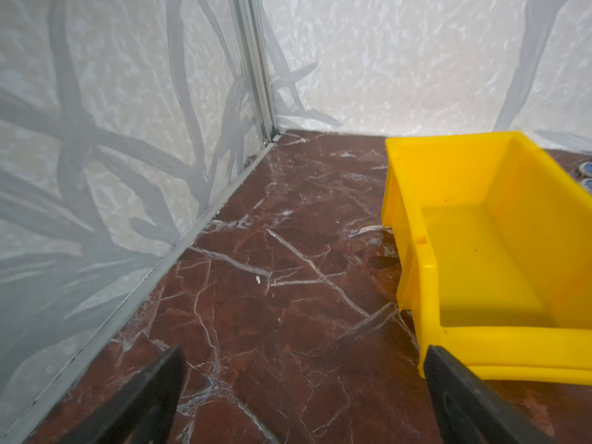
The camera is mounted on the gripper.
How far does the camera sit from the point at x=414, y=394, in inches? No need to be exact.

6 in

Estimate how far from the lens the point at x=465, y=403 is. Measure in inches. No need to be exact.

3 in

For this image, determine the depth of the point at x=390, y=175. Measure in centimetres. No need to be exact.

22 cm

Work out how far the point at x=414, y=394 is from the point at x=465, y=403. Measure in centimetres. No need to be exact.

11 cm

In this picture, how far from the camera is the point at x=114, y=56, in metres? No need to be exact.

0.26 m

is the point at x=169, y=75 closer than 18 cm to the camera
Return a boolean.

false

